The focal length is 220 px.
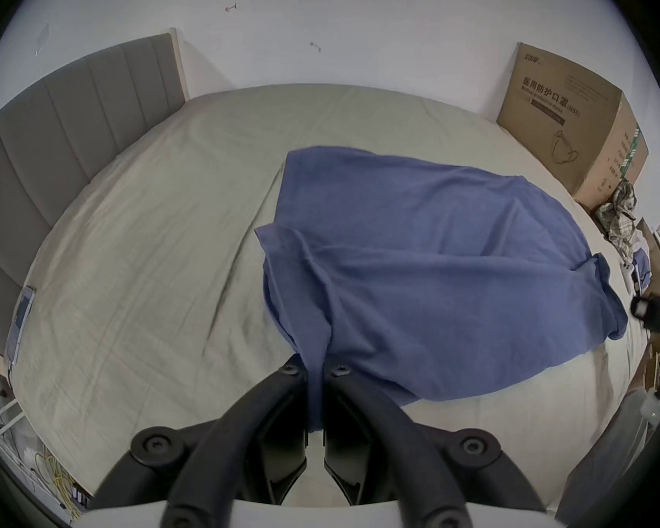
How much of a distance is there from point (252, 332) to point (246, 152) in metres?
0.30

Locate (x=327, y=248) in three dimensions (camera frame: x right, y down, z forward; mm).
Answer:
(-2, -14, 201)

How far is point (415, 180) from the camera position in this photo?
0.920ft

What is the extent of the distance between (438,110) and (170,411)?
97.3 cm

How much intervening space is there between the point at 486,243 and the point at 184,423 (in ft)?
1.15

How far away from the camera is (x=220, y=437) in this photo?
0.04 m

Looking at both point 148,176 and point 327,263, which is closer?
point 327,263

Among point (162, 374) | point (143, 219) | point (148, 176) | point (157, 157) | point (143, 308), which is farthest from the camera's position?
point (157, 157)

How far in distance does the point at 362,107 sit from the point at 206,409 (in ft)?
2.23

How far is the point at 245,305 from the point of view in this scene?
17.5cm

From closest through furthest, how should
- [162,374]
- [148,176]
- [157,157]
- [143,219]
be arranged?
1. [162,374]
2. [143,219]
3. [148,176]
4. [157,157]

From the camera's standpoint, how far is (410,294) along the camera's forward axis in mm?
183

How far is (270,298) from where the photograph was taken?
175 mm

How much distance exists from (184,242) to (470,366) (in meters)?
0.30

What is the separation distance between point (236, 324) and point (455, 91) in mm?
1176

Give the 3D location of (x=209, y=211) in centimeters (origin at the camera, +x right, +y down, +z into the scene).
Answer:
(-14.6, -6.4, 23.6)

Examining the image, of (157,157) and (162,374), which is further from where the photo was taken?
(157,157)

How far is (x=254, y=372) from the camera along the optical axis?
0.476 feet

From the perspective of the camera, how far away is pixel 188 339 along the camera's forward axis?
0.500 feet

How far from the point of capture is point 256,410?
0.06m

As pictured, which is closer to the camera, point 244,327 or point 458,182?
point 244,327

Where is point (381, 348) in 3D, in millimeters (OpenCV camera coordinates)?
(39, 63, 154)

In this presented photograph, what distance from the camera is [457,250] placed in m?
0.22
